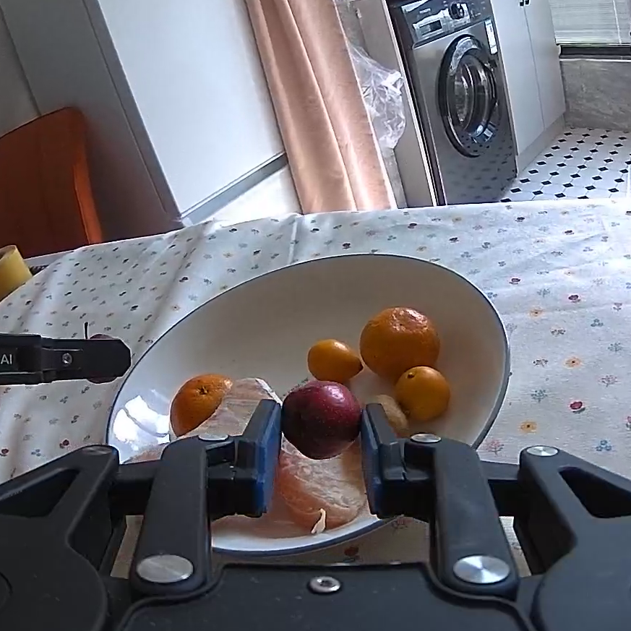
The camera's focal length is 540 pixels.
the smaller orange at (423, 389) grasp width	2.4cm.
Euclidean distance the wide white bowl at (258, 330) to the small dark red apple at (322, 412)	20.1cm.
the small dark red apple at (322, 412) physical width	2.0cm.
